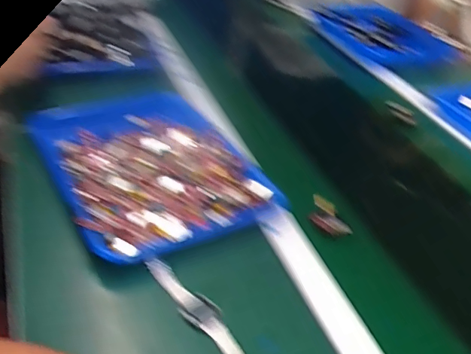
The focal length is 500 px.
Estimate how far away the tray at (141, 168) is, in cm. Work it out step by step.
Edge pixels: (79, 231), (260, 169)
True size: about 27.3 cm
Apparent size = sqrt((260 - 79)^2 + (231 - 169)^2) = 191 px
Depth = focal length * true size / apparent size = 500 * 27.3 / 191 = 71.5 cm
